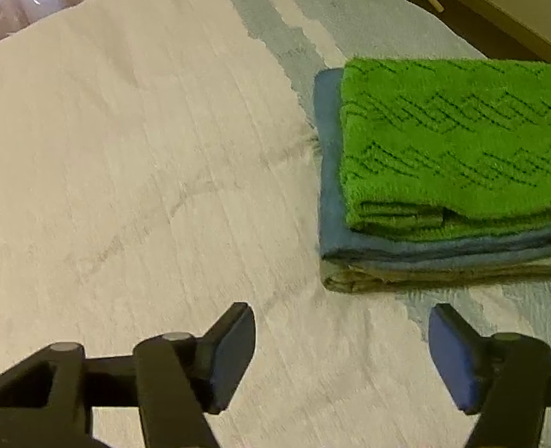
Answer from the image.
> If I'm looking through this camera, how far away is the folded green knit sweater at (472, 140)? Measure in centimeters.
Its depth is about 44.5 centimeters.
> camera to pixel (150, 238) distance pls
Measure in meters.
Its depth is about 0.594 meters.
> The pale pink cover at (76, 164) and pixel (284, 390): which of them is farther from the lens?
I think the pale pink cover at (76, 164).
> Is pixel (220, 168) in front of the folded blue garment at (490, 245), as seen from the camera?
no
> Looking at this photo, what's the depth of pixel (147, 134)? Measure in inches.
26.8 inches.
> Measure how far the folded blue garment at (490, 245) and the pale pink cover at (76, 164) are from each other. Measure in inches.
Looks like 21.4 inches.
